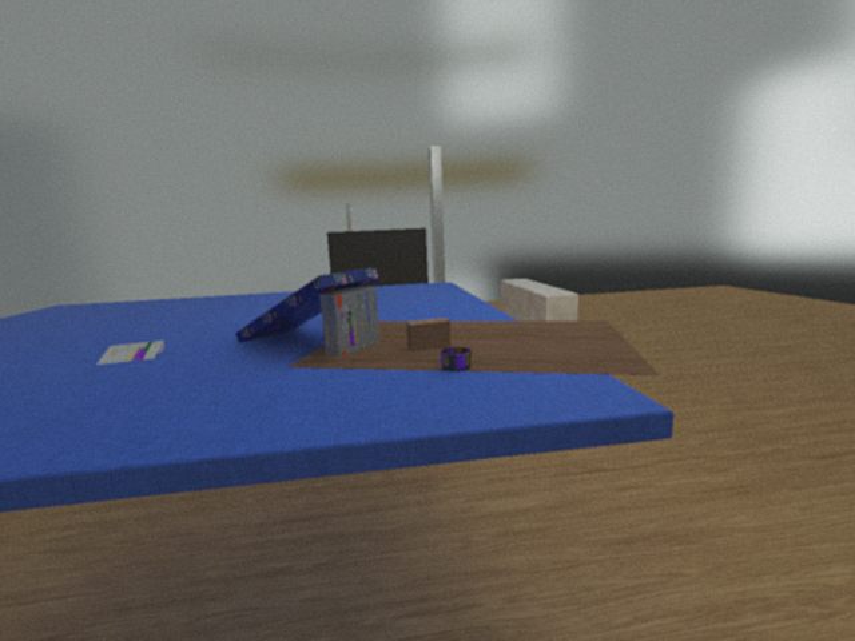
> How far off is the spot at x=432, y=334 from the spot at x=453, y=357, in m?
0.12
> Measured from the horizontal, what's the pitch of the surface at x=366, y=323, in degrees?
90
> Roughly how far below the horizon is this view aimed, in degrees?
12
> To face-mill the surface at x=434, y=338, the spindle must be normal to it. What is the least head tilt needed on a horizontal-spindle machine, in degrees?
0
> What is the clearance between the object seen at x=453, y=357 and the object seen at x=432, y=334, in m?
0.08
